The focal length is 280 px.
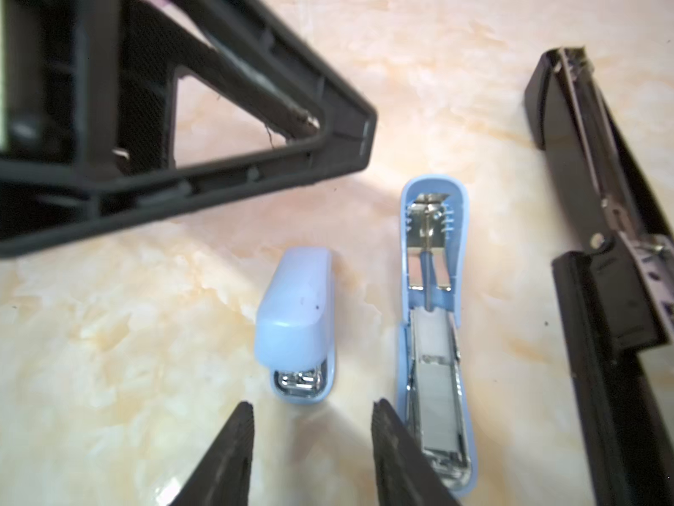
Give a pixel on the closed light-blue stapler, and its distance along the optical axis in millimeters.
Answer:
(298, 324), 87 millimeters

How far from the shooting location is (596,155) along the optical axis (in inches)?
5.87

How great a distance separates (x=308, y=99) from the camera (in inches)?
2.64

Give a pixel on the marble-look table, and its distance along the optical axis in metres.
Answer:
(83, 372), 0.128 metres

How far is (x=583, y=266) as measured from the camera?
13.9 centimetres

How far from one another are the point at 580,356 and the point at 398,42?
0.879ft

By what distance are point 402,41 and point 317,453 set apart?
0.310m

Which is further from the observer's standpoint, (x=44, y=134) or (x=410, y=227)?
(x=410, y=227)

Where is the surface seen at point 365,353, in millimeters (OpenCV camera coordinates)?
(12, 42, 131)

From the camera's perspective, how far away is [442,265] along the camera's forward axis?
0.127 metres

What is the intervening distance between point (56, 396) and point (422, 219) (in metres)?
0.188

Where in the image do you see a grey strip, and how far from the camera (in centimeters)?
[440,395], 10.8 centimeters

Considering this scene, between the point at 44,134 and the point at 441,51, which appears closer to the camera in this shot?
the point at 44,134

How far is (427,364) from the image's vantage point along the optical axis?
4.47 inches

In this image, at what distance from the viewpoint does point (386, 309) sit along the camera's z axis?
0.460 ft

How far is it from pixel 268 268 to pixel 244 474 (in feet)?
0.301

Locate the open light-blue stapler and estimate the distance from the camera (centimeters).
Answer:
[431,271], 12.6 centimeters

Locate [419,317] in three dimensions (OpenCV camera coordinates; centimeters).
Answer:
(3.4, 2.5, 12.2)

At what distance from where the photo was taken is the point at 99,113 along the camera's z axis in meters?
0.050

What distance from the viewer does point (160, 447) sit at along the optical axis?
11.3 centimetres

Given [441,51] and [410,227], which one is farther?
[441,51]
